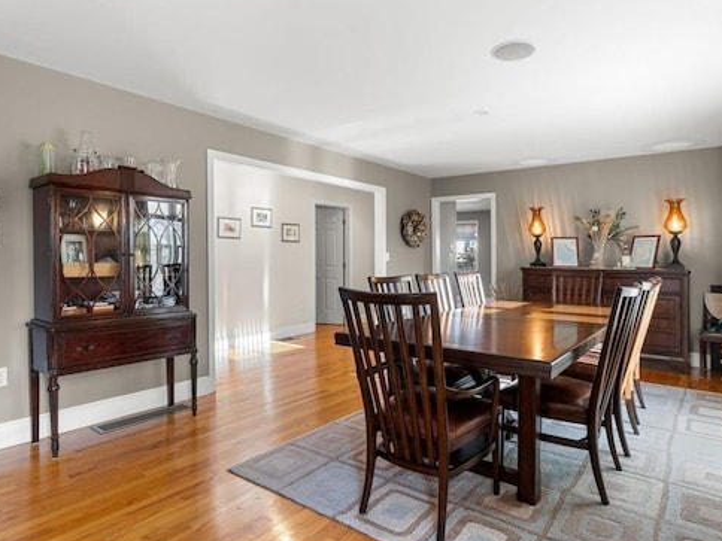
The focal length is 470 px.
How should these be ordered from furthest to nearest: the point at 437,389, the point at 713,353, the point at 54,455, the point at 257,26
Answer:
the point at 713,353
the point at 54,455
the point at 257,26
the point at 437,389

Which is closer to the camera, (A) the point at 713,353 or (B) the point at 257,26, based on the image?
(B) the point at 257,26

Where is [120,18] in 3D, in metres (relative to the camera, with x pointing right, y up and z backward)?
(-1.18, 1.25, -2.38)

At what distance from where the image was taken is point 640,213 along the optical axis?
5.01 meters

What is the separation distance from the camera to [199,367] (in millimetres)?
3854

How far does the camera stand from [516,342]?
2.13 metres

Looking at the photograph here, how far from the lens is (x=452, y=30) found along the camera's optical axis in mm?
2372

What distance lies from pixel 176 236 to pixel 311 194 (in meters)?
3.73

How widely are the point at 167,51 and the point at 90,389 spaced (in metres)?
2.24

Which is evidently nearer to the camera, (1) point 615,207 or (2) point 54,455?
(2) point 54,455

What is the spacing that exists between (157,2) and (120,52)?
74cm

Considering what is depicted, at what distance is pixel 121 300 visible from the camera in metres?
3.18

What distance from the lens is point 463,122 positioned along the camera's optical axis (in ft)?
13.0

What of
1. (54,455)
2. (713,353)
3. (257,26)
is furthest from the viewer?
(713,353)

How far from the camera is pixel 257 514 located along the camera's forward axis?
214 centimetres

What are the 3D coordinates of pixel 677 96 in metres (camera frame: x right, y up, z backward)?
(2.29, 1.26, -3.16)

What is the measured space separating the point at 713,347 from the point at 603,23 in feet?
12.3

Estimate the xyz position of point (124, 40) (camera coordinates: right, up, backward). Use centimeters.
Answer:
(-128, 126, -263)

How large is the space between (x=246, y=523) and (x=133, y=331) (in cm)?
163

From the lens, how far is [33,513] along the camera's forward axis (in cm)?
223

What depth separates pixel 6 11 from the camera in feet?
7.81

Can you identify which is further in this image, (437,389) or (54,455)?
(54,455)

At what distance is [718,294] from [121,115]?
5.41m
